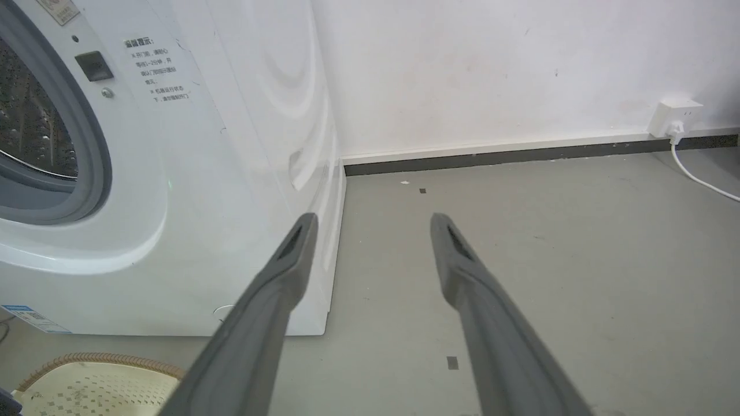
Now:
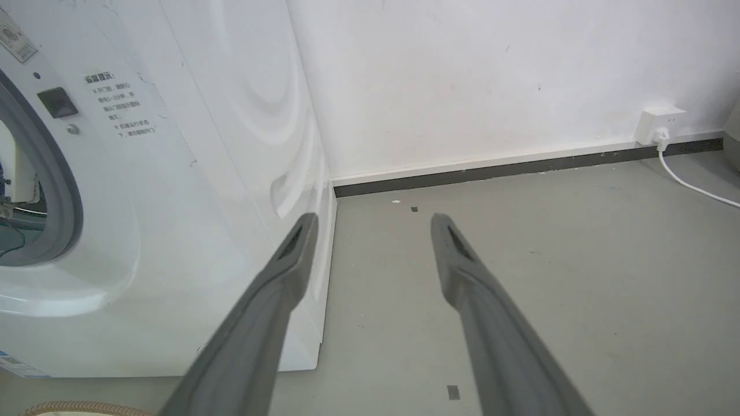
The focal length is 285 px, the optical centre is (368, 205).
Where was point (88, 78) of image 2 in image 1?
[127, 43]
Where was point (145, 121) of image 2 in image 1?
[180, 87]
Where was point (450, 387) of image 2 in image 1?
[449, 358]
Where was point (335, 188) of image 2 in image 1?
[345, 167]
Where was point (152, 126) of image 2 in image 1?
[186, 92]
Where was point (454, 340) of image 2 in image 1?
[455, 316]
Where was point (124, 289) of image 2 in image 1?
[148, 250]
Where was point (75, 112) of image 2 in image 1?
[111, 76]
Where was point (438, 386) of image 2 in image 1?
[438, 357]
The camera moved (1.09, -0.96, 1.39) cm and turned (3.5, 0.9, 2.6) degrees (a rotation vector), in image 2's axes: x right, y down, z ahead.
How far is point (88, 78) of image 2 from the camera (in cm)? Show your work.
Same point in image 1: (127, 43)
Lens distortion: too large to triangulate
Depth ≈ 18.4 cm
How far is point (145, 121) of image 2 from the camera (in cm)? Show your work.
Same point in image 1: (180, 87)
Lens distortion: small
With the camera's turn undone = (180, 87) rotated by (-3.5, -0.9, -2.6) degrees = (173, 114)
Shift in x = 173 - 145 = 28 px
Pixels from centre = 173 - 368 = -195 px
Depth = (focal length * move right - pixels from centre * move ahead) / shift = (285 * 1.09 - (-195) * 1.39) / 28 = (310.65 - (-271.05)) / 28 = 581.7 / 28 = 20.8 cm
